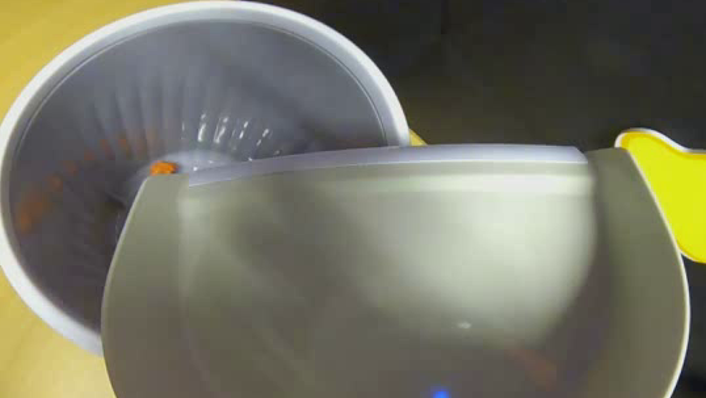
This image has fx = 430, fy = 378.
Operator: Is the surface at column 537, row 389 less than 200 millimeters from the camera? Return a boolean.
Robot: true
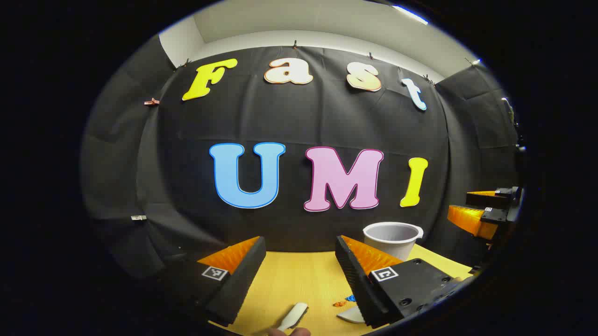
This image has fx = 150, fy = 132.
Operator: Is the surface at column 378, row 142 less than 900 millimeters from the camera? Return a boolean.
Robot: true
